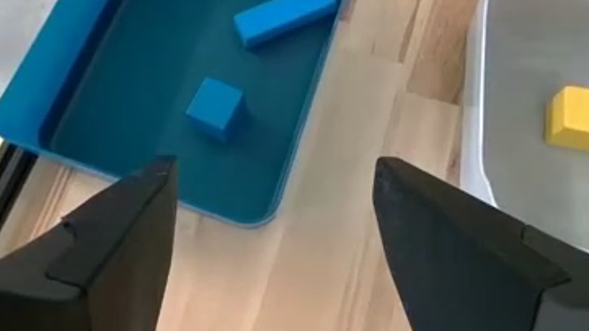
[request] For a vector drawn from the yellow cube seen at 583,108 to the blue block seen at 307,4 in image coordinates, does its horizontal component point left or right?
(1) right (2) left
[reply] 2
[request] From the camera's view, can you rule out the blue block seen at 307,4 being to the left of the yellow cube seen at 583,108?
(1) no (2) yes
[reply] 1
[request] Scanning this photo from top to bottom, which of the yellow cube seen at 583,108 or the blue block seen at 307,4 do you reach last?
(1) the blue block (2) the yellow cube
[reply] 2
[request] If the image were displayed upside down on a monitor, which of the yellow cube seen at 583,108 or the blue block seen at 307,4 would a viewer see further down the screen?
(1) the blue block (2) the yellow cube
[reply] 1
